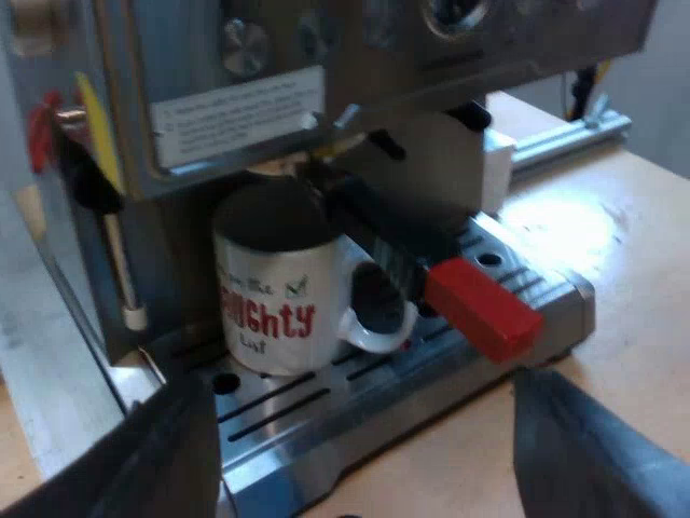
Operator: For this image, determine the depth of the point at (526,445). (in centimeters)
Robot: approx. 11.3 cm
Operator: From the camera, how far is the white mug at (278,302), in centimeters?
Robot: approx. 36.3 cm
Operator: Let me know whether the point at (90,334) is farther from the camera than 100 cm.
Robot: no
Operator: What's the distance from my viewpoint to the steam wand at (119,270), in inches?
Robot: approx. 14.7 in
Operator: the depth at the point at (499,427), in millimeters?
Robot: approx. 444 mm
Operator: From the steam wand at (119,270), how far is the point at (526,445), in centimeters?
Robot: approx. 30.8 cm
